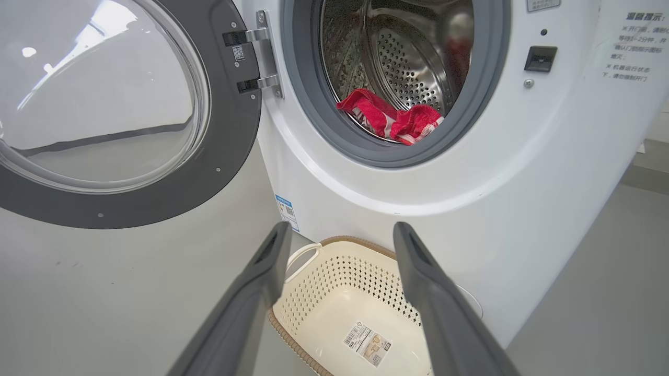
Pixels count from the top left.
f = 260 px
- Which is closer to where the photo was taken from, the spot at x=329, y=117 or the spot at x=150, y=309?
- It looks like the spot at x=329, y=117 is nearer.
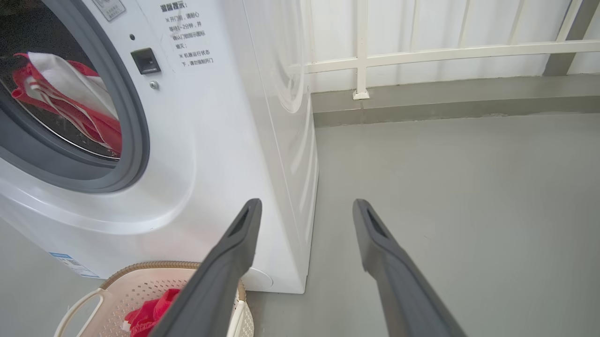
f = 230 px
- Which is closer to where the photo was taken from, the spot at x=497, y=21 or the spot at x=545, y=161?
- It looks like the spot at x=545, y=161 is nearer.
